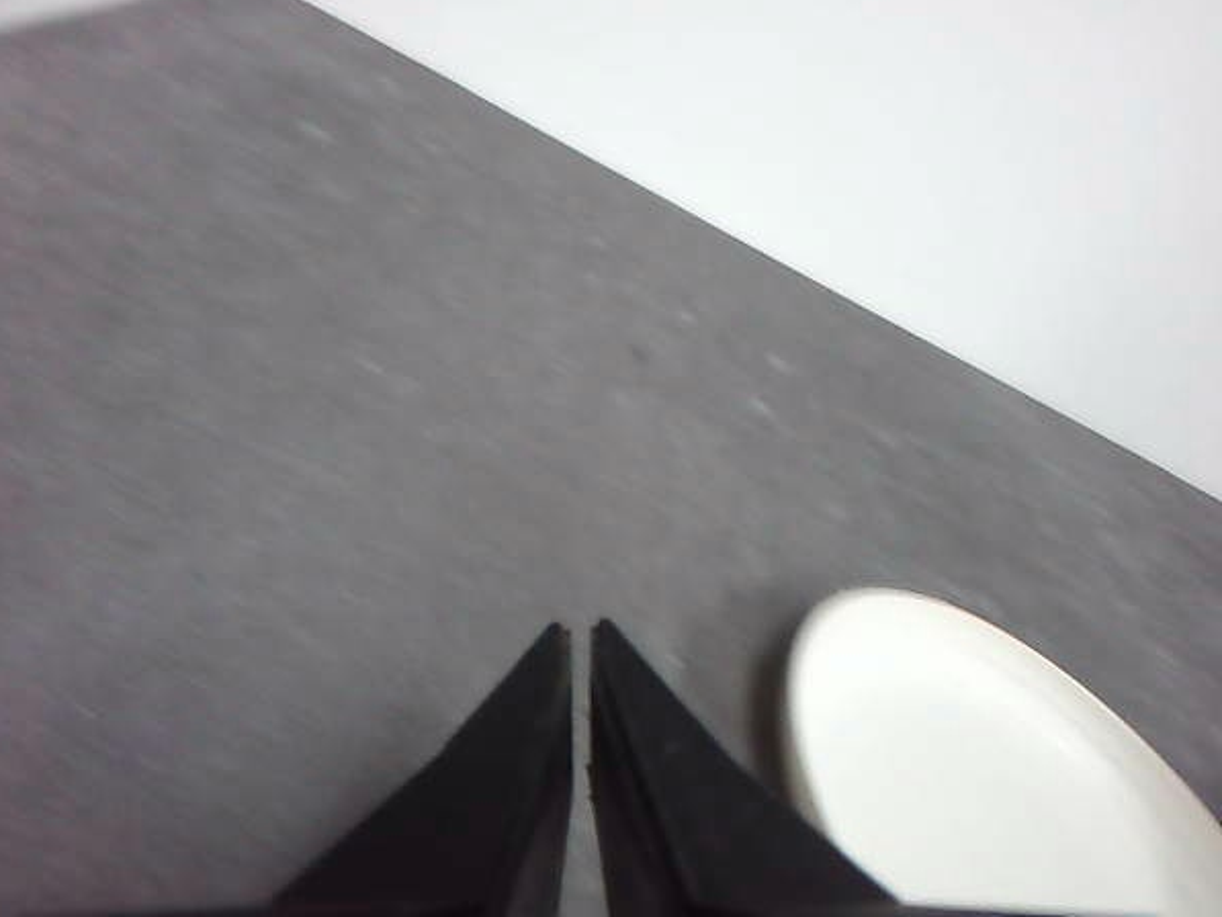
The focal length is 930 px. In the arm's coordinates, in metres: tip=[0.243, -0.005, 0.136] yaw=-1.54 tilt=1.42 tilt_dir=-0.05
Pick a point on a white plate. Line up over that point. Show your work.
White plate: pixel (975, 774)
Going straight down, the gripper lands: below the image
Error right in the image ≈ 0.210 m
Error up in the image ≈ 0.136 m
Image right, in the arm's axes = (cos(yaw), sin(yaw)) = (cos(-1.54), sin(-1.54)) = (0.031, -1.000)
Image up, in the arm's axes = (-sin(yaw), cos(yaw)) = (1.000, 0.031)
Move = error right * image right + error up * image up = 0.210 * (0.031, -1.000) + 0.136 * (1.000, 0.031) = (0.143, -0.206) m
Goal = tip + move = (0.243, -0.005) + (0.143, -0.206) = (0.386, -0.211) m
Length of the move = sqrt(0.143^2 + (-0.206)^2) = 0.251 m
Lined up before the move (within 0.02 m)? 0.251 >= 0.02, so no
